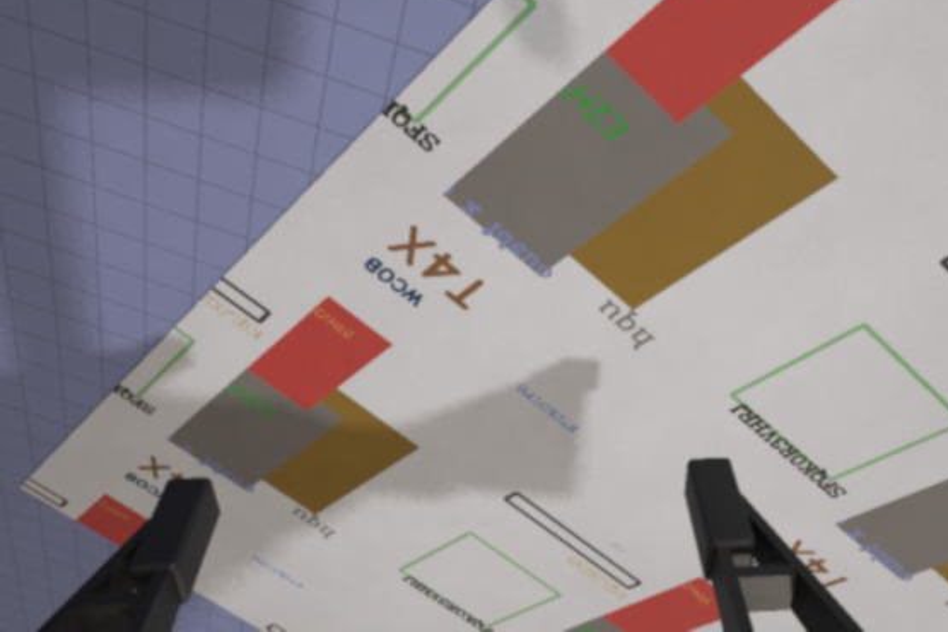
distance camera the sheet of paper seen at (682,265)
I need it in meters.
0.134 m
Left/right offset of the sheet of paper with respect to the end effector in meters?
0.035 m right
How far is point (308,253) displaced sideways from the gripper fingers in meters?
0.027 m left
